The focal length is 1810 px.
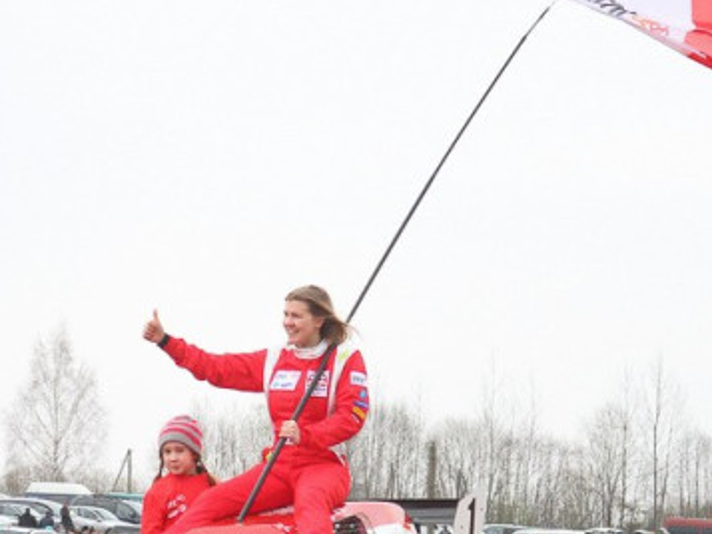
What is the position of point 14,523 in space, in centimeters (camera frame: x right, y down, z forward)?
(-946, 711, 4939)

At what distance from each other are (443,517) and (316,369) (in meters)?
3.43

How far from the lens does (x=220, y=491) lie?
11.8 meters

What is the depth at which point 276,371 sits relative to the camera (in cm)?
1192

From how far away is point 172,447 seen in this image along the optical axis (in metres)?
12.4

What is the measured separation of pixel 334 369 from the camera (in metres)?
11.7

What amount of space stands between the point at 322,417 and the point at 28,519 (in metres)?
36.5

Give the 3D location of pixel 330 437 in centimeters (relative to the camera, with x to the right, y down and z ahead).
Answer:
(-16, 108, 1142)

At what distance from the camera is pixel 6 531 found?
40.7 meters

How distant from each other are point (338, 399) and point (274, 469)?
65 centimetres

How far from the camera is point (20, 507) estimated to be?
53.5 meters

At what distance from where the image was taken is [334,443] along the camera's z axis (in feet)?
37.6

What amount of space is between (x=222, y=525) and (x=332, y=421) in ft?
3.25

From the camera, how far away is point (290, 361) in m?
11.9

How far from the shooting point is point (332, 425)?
1145cm

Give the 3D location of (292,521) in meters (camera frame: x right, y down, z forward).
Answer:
(-0.41, 1.64, 11.59)

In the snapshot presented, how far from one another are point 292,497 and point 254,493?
47 cm
